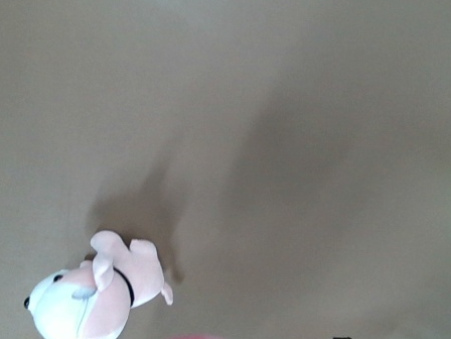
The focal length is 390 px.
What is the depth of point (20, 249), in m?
0.567
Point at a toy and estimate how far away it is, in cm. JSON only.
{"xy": [81, 304], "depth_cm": 42.9}
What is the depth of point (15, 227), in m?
0.553
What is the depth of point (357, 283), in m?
0.657
